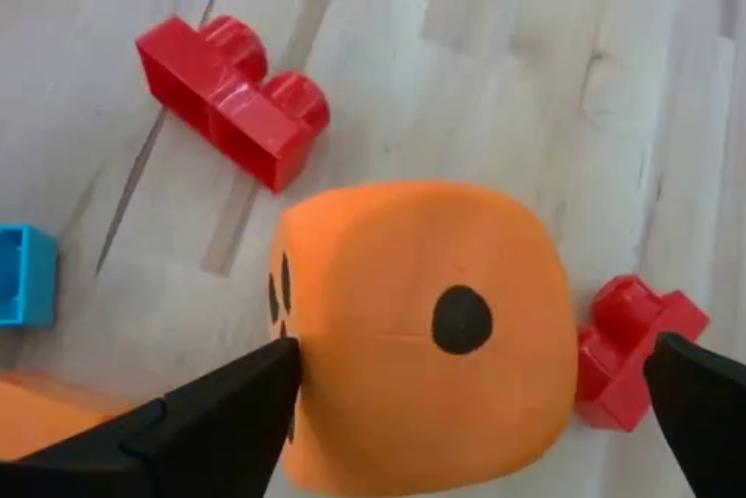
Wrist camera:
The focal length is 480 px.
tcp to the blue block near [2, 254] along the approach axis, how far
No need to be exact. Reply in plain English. Measured along the approach axis, the fingertips are short of the blue block near [2, 254] by 0.05 metres.
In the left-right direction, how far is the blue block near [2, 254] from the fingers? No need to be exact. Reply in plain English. I need to move sideways to line up with the blue block near [2, 254], and the move is 0.15 metres left.
